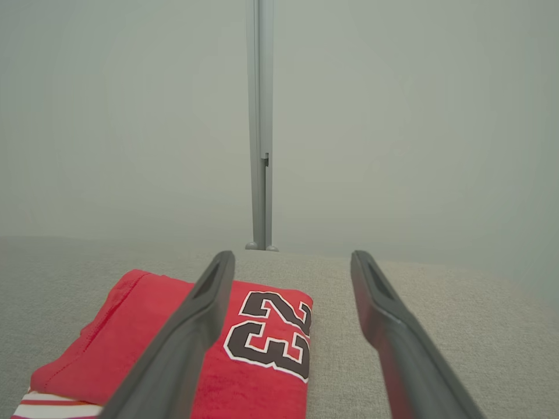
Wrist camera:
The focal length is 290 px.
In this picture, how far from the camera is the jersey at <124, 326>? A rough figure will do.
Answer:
10 in.
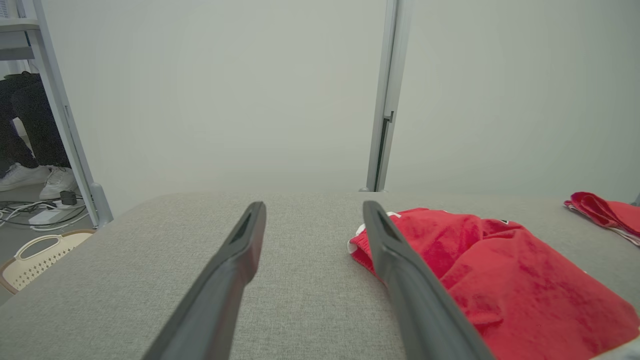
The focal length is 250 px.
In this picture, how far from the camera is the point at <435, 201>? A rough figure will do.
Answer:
19 in.
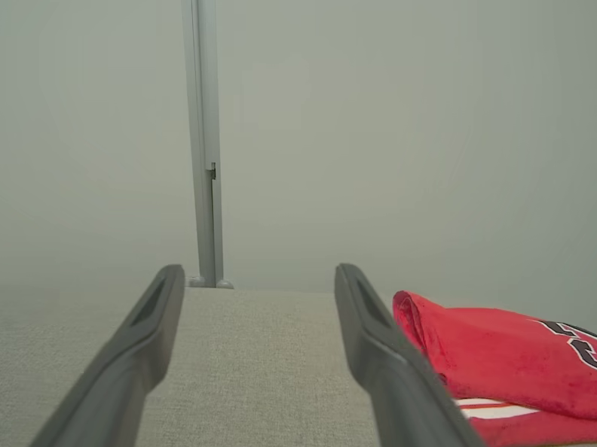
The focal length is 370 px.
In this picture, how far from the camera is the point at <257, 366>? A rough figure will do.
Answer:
13 in.
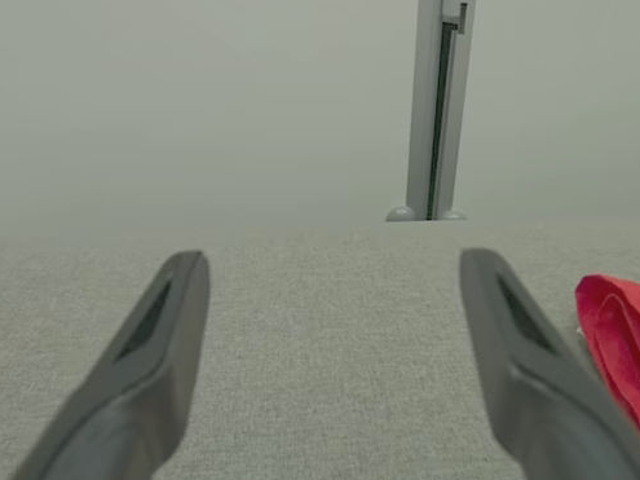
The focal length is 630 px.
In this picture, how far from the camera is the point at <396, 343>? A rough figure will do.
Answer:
14 in.
